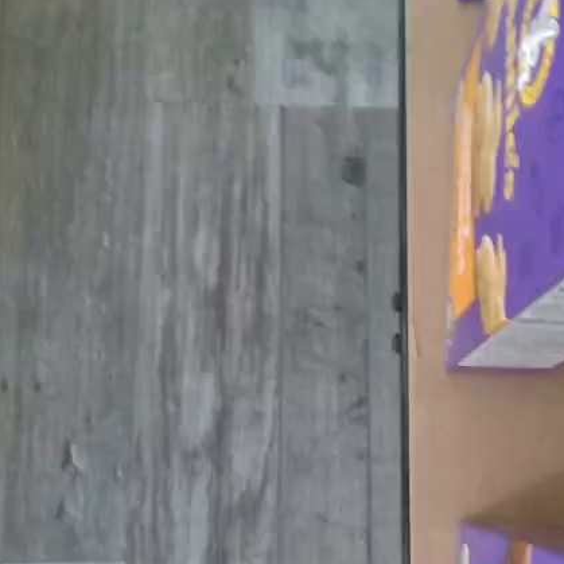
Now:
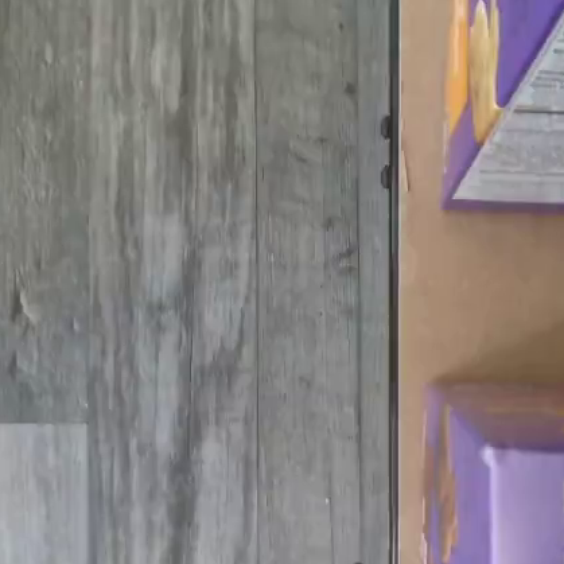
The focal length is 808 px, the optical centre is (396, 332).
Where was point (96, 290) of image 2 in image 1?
[138, 440]
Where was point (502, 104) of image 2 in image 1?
[510, 317]
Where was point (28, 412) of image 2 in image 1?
[73, 552]
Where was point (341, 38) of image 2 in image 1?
[352, 226]
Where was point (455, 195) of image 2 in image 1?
[460, 363]
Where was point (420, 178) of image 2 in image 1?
[427, 346]
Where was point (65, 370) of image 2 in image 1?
[108, 513]
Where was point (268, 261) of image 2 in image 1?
[290, 412]
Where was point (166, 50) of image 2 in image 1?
[206, 236]
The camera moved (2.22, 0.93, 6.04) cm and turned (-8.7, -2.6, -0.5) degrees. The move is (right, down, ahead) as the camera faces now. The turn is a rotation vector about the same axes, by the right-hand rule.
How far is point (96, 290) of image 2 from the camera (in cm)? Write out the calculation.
Match in image 1: (138, 440)
Lens distortion: small
Without the rotation = (138, 440) rotated by (8.7, 2.6, 0.5) degrees = (180, 314)
Disparity in x = 180 - 96 = 84 px
Pixels from centre = 180 - 396 = -216 px
Depth = (focal length · move right - pixels from centre · move ahead) / disparity = (808 · 2.22 - (-216) · 6.04) / 84 = (1793.76 - (-1304.64)) / 84 = 3098.4 / 84 = 36.9 cm
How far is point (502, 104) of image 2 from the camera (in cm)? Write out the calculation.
Match in image 1: (510, 317)
Lens distortion: small
Without the rotation = (510, 317) rotated by (8.7, 2.6, 0.5) degrees = (550, 194)
Disparity in y = 194 - 104 = 90 px
Pixels from centre = 194 - 332 = -138 px
Depth = (focal length · move down - pixels from centre · move ahead) / disparity = (808 · 0.93 - (-138) · 6.04) / 90 = (751.44 - (-833.52)) / 90 = 1584.96 / 90 = 17.6 cm
